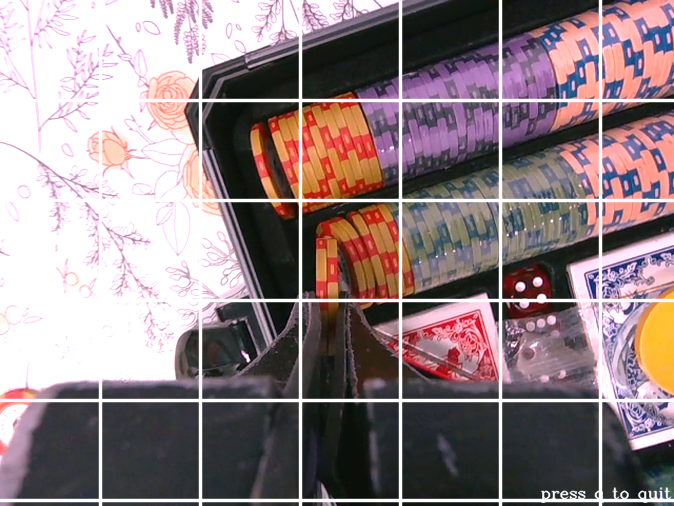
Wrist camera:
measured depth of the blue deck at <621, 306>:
0.175m
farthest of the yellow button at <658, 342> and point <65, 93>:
point <65, 93>
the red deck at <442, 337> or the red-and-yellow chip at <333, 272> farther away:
the red deck
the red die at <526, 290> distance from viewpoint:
0.176m
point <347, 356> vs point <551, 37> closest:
point <347, 356>
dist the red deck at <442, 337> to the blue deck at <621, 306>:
0.078m
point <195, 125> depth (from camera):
0.145m
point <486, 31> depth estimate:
0.152m
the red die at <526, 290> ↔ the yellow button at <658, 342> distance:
0.053m
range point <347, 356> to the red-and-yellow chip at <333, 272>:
0.047m
